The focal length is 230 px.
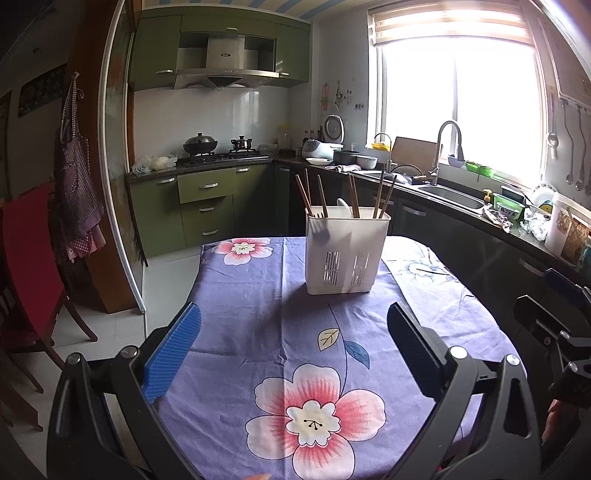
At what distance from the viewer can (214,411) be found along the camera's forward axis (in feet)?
0.699

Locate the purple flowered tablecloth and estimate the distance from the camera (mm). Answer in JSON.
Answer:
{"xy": [258, 295], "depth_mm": 431}

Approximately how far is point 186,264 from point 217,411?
6.028 ft

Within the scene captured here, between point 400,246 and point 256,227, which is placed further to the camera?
point 256,227

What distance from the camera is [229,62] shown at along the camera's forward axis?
5.195ft

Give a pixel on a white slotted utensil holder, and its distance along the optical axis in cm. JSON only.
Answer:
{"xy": [345, 251], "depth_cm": 39.1}

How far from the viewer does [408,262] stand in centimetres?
54.5

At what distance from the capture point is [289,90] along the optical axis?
2284 millimetres

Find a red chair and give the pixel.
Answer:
(33, 266)

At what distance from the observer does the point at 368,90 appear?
5.029 feet

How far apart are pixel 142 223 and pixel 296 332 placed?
179.2cm

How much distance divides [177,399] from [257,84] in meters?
2.571

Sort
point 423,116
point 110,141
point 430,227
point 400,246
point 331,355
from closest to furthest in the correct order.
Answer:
point 331,355, point 400,246, point 430,227, point 110,141, point 423,116

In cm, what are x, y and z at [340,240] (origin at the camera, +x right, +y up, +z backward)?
(7.9, 0.2, -38.0)

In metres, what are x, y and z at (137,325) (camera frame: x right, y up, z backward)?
(-1.013, -0.542, -1.145)

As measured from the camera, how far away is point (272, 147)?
2.453 meters

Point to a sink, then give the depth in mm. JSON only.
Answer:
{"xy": [450, 195], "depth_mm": 1102}

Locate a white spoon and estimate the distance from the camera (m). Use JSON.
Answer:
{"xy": [342, 205], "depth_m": 0.414}

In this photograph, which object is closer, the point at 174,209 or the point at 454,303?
the point at 454,303

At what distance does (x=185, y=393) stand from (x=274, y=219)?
81.40 inches

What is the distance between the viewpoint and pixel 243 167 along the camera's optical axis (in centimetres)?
186.0

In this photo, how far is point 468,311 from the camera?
1.179ft
